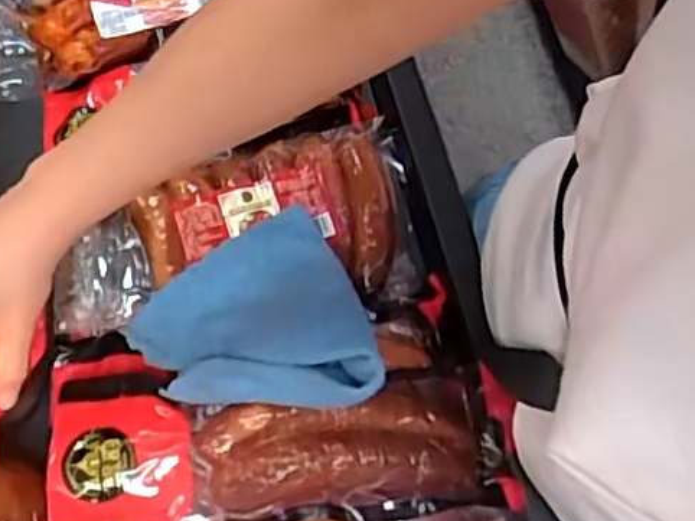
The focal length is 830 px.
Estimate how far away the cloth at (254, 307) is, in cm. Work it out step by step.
Edge pixels: (166, 394), (354, 287)
True size: about 13.2 cm
Size in pixels = sqrt((354 - 166)^2 + (394 - 287)^2) = 216 px
Distance from the camera = focal length * true size / size in pixels = 830 * 13.2 / 216 = 50.7 cm
